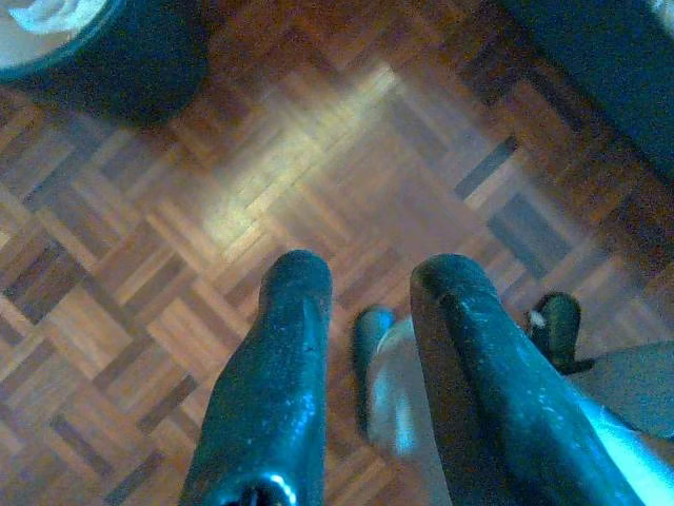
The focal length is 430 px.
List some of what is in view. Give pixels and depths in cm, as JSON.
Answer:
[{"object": "parquet floor", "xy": [315, 170], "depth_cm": 63.4}]

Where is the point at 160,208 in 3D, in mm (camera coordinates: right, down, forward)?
(-262, -74, 639)

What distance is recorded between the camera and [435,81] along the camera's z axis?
62.8 cm

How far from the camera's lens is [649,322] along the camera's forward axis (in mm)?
632

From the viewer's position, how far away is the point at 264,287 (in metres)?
0.092

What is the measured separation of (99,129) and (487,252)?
2.006ft

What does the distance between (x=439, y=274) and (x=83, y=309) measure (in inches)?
27.13

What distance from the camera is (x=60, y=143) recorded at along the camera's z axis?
644mm

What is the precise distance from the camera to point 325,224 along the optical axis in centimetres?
63.6

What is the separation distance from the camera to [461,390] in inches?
2.58

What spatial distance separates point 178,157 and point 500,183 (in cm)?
48.5

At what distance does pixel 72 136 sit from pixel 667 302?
36.64 inches

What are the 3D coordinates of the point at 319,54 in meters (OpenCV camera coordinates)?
(-0.023, -0.301, 0.628)

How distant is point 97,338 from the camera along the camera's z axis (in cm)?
64.4

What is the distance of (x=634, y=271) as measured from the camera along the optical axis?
631mm
